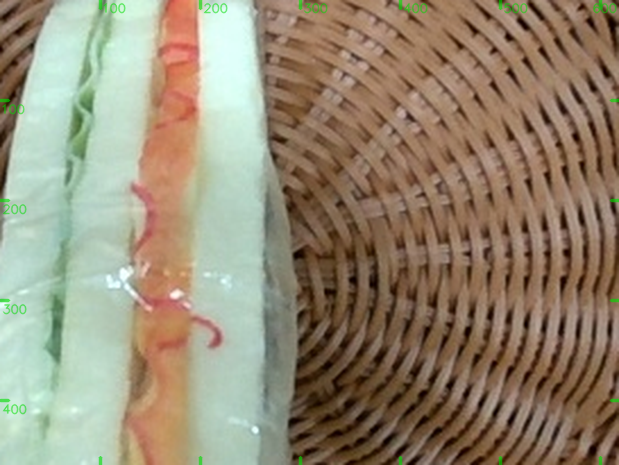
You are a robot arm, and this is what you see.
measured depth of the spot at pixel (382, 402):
9.2 inches.
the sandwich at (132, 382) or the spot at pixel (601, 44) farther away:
The spot at pixel (601, 44).
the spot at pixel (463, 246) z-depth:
8.8 inches.
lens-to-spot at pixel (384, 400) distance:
9.2 inches.
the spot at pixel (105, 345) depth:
5.7 inches.
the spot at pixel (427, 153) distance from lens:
8.6 inches.
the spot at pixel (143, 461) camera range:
5.4 inches.
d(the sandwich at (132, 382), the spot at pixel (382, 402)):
4.2 inches.
